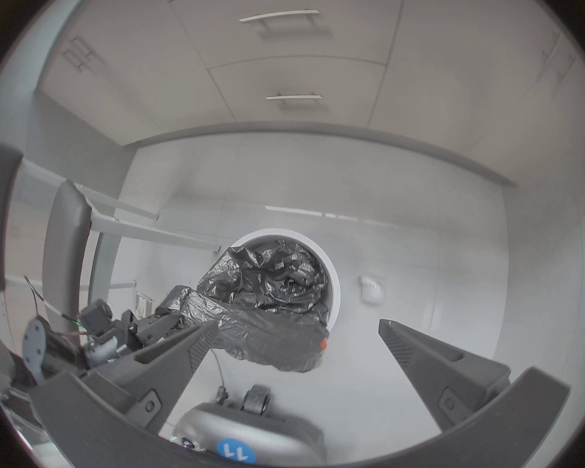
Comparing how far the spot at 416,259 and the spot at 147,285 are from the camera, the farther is the spot at 147,285.
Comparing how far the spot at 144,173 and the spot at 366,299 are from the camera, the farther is the spot at 144,173.
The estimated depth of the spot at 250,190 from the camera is sixty centimetres.
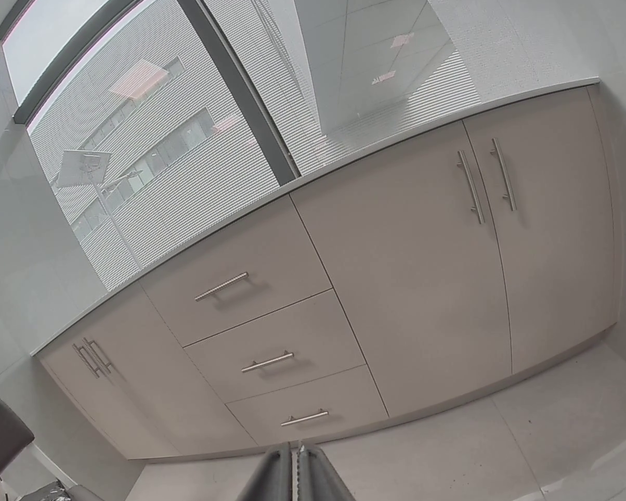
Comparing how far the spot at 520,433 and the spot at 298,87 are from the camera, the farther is the spot at 298,87.
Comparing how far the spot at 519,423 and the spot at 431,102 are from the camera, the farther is the spot at 431,102.
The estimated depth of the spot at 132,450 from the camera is eighty-three centimetres.
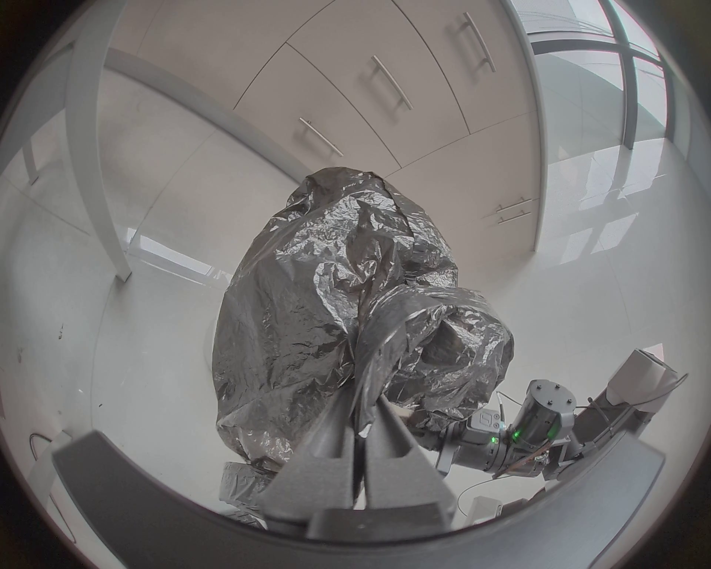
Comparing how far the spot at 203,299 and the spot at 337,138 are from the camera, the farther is the spot at 337,138.
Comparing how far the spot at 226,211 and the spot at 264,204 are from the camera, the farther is the spot at 264,204.
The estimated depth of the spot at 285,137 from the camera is forty-three centimetres.
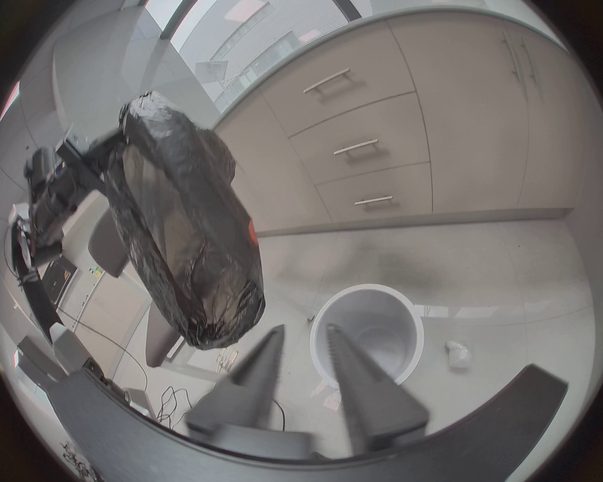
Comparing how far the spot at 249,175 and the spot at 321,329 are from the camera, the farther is the spot at 249,175.
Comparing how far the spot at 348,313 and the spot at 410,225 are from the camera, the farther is the spot at 410,225.
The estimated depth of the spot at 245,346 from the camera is sixty-six centimetres.
